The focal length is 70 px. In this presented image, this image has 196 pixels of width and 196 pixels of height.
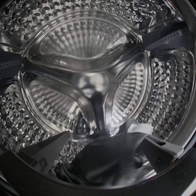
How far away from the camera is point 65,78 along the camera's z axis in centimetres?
17.1

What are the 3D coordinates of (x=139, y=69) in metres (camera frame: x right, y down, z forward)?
(0.162, -0.114, 0.221)

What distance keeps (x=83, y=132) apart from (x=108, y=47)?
32.5 centimetres

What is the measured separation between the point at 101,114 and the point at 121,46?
0.243m

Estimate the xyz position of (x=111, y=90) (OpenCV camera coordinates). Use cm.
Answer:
(4.3, -2.3, 21.3)

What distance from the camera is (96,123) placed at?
246 millimetres

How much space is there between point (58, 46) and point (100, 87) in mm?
184

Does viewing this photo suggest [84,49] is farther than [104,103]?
No

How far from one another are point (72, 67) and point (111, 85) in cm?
12.6

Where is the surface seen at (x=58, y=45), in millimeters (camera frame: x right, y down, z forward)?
(-122, -161, 151)

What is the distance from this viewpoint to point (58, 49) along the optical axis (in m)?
0.153

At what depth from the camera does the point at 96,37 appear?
156 millimetres

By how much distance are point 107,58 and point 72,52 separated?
10.1 centimetres

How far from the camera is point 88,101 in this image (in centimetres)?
20.5

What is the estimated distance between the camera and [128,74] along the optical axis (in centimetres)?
21.9

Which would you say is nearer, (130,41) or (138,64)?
(130,41)

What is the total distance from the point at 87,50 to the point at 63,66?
8.2 cm

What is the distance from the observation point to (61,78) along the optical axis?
0.554 ft

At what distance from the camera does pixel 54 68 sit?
0.160 meters

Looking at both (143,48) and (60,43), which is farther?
(143,48)

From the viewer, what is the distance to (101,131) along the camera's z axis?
268mm
